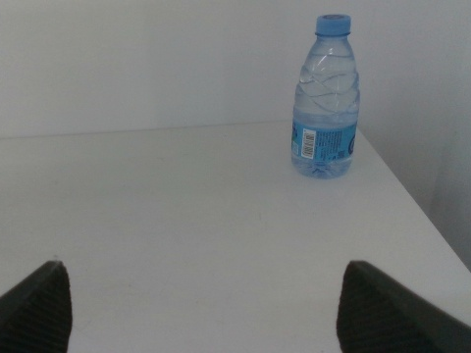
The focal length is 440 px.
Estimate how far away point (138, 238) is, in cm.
41.8
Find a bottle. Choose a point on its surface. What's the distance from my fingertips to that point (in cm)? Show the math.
Where the fingertips would meet: at (206, 293), depth ≈ 11.9 cm
Bottle: at (326, 93), depth ≈ 43.6 cm
Forward = object depth - fingertip depth = 43.6 - 11.9 = 31.7 cm
Right of the fingertips ≈ 13.5 cm
Down from the fingertips ≈ -11.2 cm
Straight-line distance = √(forward² + right² + down²) = √(31.7² + 13.5² + (-11.2)²) = 36.2 cm
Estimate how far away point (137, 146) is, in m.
0.585
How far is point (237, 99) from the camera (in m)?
0.618
